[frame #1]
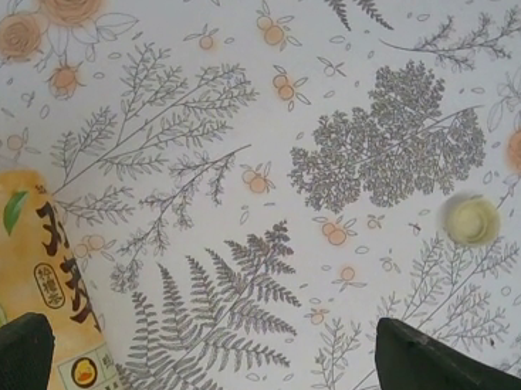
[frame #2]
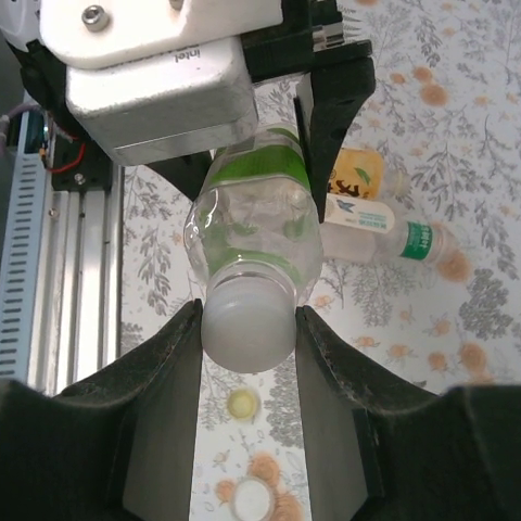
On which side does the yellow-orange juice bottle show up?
right
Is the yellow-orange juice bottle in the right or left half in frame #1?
left
